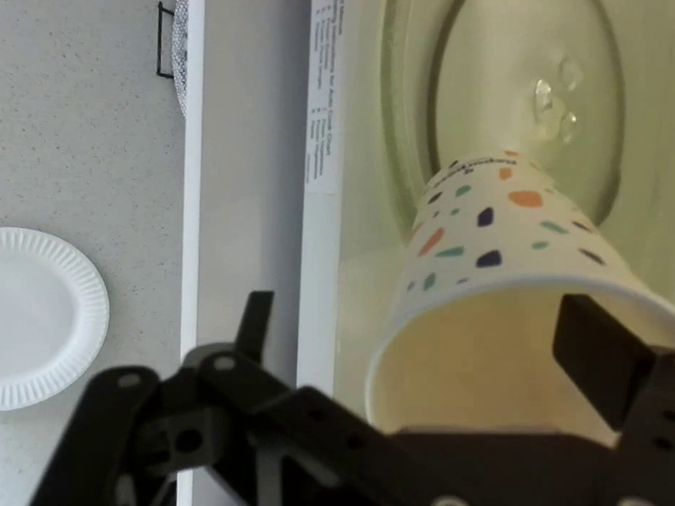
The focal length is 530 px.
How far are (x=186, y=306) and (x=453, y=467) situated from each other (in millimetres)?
185

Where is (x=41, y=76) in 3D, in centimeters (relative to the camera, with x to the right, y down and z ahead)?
(-36.4, -21.7, 63.1)

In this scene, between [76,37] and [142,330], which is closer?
[76,37]

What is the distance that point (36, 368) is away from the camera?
667 mm

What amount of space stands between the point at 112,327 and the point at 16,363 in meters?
0.123

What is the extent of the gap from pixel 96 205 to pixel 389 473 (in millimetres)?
701

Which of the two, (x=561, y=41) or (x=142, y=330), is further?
(x=142, y=330)

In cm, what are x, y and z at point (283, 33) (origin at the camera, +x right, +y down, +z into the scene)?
(-2.6, -10.5, 25.1)

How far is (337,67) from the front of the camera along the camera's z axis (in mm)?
226

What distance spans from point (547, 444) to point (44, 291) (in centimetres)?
70.6

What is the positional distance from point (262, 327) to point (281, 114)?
15.1 cm

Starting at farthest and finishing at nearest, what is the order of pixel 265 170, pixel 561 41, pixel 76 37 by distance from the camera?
1. pixel 76 37
2. pixel 561 41
3. pixel 265 170

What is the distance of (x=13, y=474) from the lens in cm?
66.2

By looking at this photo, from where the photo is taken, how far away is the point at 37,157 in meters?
0.641

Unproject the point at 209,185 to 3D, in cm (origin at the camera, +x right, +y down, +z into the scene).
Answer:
(-5.9, -3.1, 23.8)

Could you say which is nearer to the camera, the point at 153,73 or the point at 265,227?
the point at 265,227

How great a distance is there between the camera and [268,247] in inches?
10.17

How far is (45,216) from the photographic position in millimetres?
653

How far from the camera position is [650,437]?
8.7 centimetres

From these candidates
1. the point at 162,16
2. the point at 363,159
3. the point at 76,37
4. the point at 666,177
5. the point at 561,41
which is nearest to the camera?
the point at 363,159

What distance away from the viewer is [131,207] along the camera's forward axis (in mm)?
714

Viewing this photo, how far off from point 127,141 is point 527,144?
1.872 feet

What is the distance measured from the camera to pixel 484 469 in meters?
0.087
